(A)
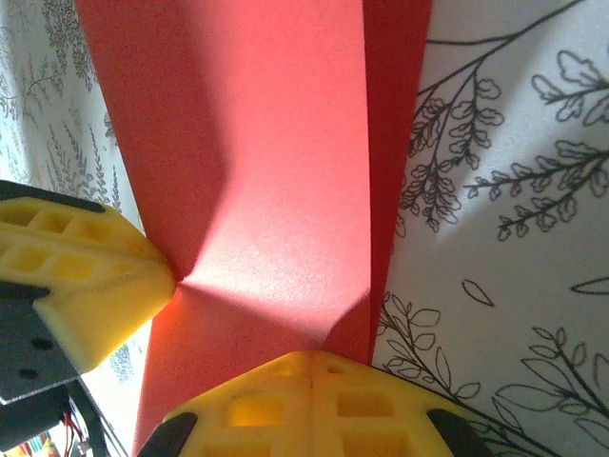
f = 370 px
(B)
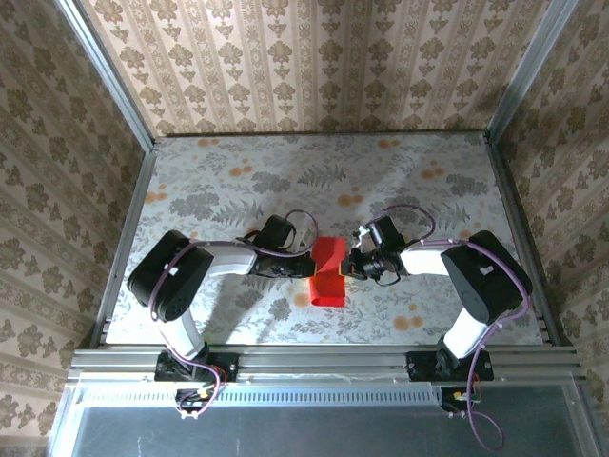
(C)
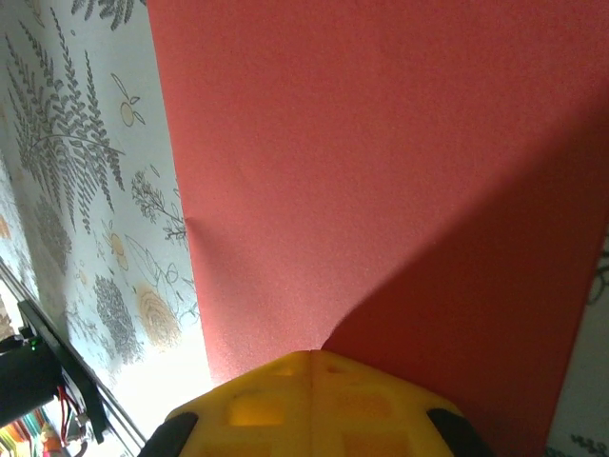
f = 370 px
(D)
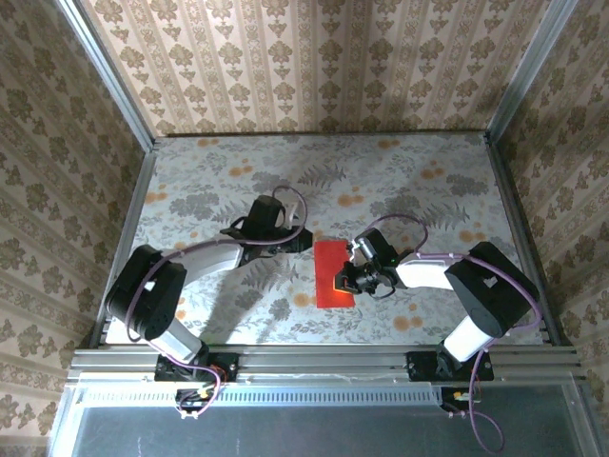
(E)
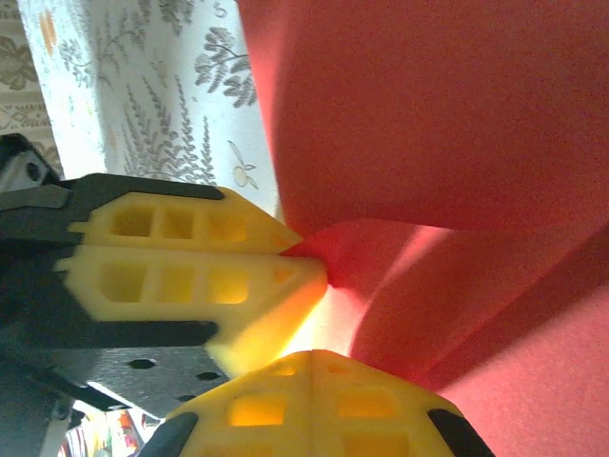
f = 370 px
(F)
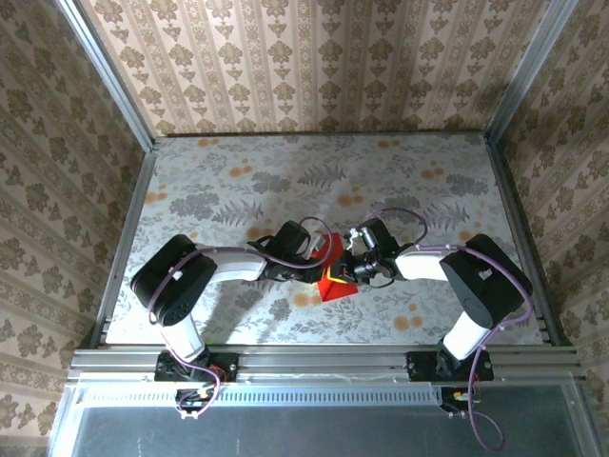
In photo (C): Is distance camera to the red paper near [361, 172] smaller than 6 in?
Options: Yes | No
Yes
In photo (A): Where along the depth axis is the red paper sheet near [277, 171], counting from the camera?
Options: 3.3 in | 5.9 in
3.3 in
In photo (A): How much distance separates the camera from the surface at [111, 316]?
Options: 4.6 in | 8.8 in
4.6 in
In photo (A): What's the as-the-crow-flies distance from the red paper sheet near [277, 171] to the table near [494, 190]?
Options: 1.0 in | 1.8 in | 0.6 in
1.8 in
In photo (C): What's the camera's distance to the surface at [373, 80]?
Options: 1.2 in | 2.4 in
2.4 in
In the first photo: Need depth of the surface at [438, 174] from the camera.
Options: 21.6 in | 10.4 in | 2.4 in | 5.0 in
2.4 in
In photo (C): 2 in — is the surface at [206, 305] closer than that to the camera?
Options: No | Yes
No
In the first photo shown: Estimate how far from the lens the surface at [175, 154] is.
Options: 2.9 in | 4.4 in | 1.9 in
4.4 in
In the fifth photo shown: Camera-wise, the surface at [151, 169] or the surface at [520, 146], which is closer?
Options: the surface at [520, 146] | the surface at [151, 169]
the surface at [520, 146]
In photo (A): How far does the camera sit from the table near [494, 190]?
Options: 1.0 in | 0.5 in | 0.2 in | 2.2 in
2.2 in
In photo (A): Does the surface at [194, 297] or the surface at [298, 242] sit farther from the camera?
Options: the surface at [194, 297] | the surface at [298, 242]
the surface at [194, 297]
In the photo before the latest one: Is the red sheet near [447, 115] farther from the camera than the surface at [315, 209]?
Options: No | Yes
No
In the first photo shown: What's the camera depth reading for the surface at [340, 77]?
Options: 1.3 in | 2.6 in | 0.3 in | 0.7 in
2.6 in
